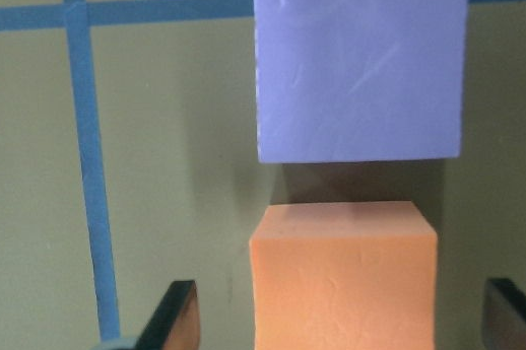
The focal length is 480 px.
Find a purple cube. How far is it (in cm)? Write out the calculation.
Location: (359, 33)
Opposite edges: (257, 60), (463, 54)
Apparent span = sqrt((463 - 257)**2 + (60 - 54)**2) = 206 px
Real span ~ 6.0 cm
Depth = focal length * real span / apparent span = 480 * 6.0 / 206 = 14.0 cm
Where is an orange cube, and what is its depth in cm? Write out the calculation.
Location: (343, 271)
Opposite edges: (255, 304), (434, 304)
Apparent span = 434 - 255 = 179 px
Real span ~ 5.8 cm
Depth = focal length * real span / apparent span = 480 * 5.8 / 179 = 15.6 cm
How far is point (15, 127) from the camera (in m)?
0.21
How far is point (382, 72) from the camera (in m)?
0.14
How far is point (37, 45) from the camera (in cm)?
20.5
